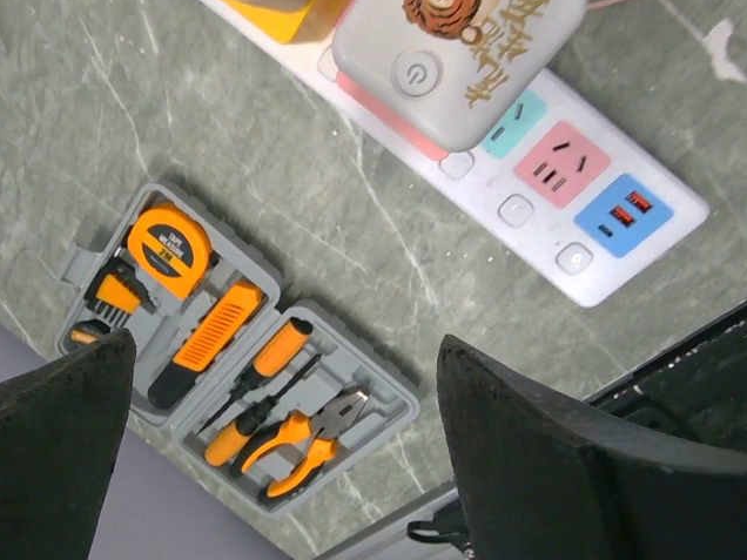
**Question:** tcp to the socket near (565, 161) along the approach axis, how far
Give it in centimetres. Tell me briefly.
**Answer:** About 13.1 cm along the axis.

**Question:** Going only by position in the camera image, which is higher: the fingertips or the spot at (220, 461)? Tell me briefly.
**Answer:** The fingertips are higher in the camera image.

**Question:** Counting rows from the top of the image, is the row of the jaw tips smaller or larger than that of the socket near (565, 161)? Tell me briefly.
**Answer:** The row number is larger for the jaw tips.

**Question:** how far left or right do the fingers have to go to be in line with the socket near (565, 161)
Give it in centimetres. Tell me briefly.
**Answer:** Looks like 13.7 cm to the right.

